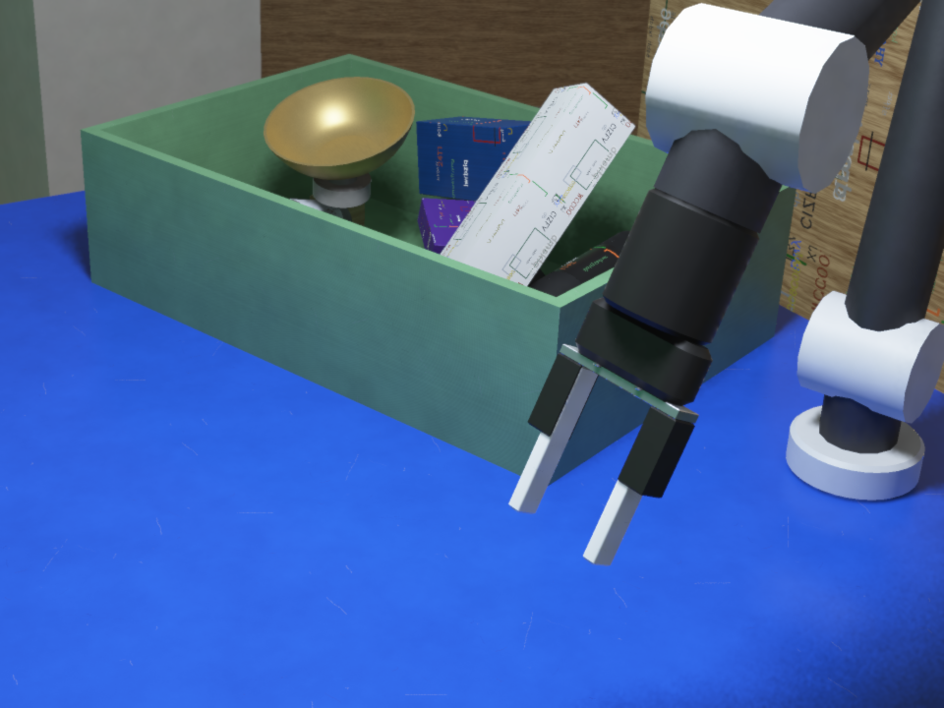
| shallower of the bowl @ (340, 127) and pixel (147, 611) | pixel (147, 611) |
| spatial distance pixel (430, 292) to pixel (773, 565) | 0.37 m |
| the box @ (541, 185) range from camera | 1.43 m |
| pixel (894, 442) z-depth | 1.33 m |
| pixel (430, 292) observed depth | 1.32 m |
| 3D dist pixel (894, 442) to the box @ (541, 185) | 0.39 m |
| farthest of pixel (369, 369) and pixel (286, 589) | pixel (369, 369) |
| camera range to pixel (939, 109) | 1.22 m |
